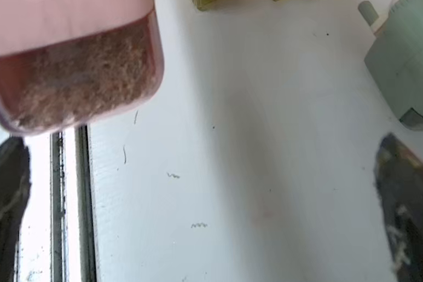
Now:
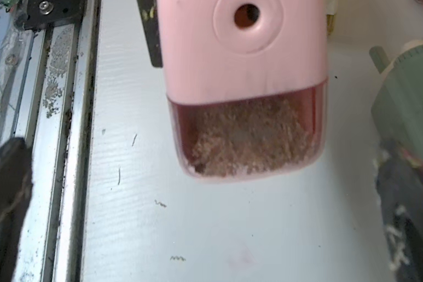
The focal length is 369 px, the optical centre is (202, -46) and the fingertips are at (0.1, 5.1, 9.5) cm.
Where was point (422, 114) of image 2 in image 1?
out of view
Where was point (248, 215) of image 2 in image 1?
[264, 171]
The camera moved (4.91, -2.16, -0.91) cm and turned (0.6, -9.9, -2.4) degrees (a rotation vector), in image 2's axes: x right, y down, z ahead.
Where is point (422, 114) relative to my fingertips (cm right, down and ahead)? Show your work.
Match in image 1: out of view, so can't triangulate
Estimated depth ~ 21.4 cm
Right of the camera ~ 12.7 cm
Down from the camera ~ 8.6 cm
Offset = (right, down, depth) - fingertips = (12.7, 8.6, 21.4) - (0.1, 5.1, 9.5) = (12.6, 3.5, 11.9) cm
Between the fingers? no
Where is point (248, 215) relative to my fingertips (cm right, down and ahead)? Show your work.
Match in image 1: (264, 171)
Lens distortion: small
With the camera's turn undone = (264, 171) rotated by (-0.6, 9.9, 2.4) degrees = (323, 190)
Shift in x = 323 - 248 = 75 px
Pixels from centre = 323 - 202 = 121 px
Depth = (focal length * move right - pixels from centre * move ahead) / shift = (369 * 4.91 - 121 * (-0.91)) / 75 = (1811.79 - (-110.11)) / 75 = 1921.9 / 75 = 25.6 cm
Right of the camera ~ 3.2 cm
Down from the camera ~ 16.9 cm
Offset = (right, down, depth) - fingertips = (3.2, 16.9, 25.6) - (0.1, 5.1, 9.5) = (3.1, 11.8, 16.1) cm
Between the fingers? no
